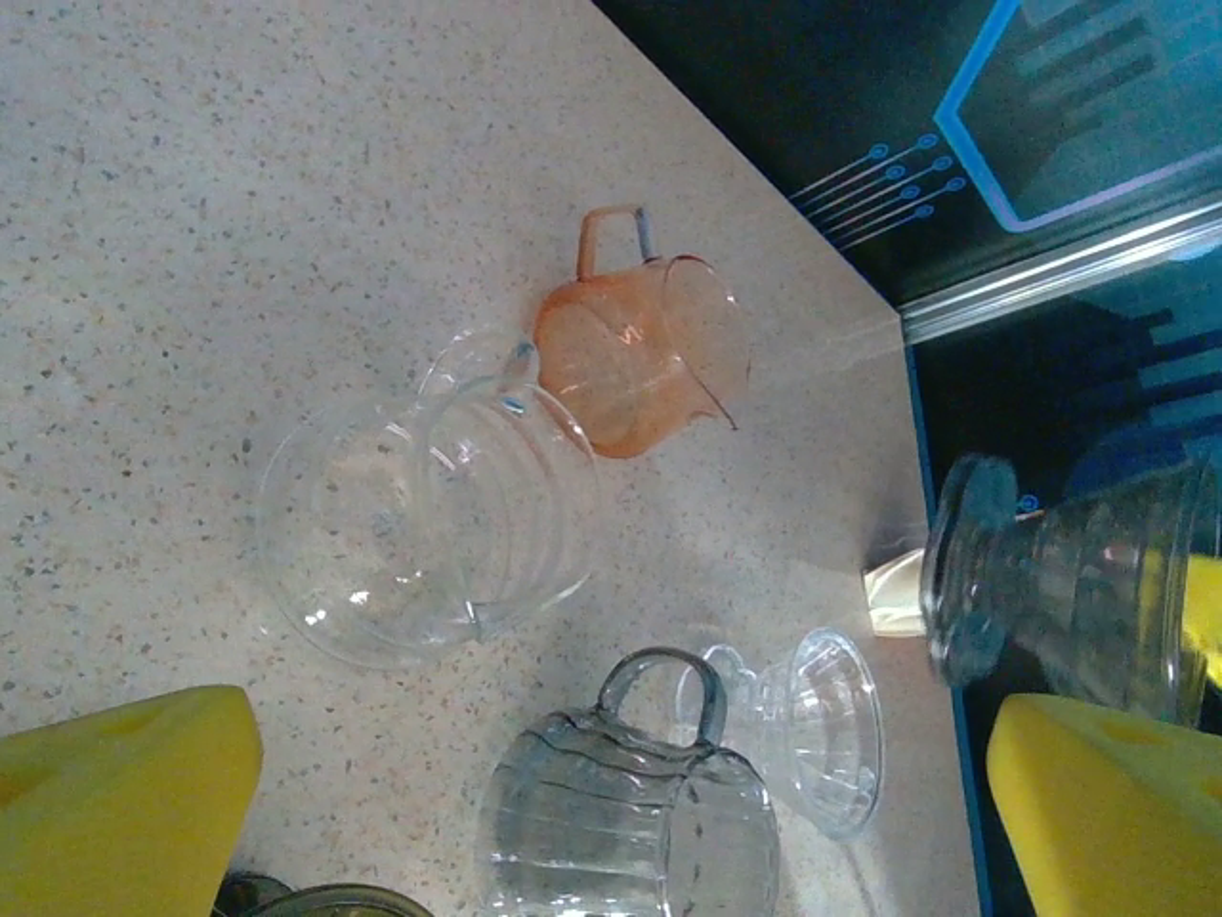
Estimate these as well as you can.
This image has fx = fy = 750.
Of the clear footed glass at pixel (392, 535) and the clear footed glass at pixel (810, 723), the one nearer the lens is the clear footed glass at pixel (392, 535).
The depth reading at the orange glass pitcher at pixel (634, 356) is 376 millimeters.
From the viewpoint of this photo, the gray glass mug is 267 millimeters away.
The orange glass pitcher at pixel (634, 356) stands 85 millimeters high.
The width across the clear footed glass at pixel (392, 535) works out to 117 millimeters.
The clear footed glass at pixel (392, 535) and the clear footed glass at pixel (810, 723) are 268 millimeters apart.
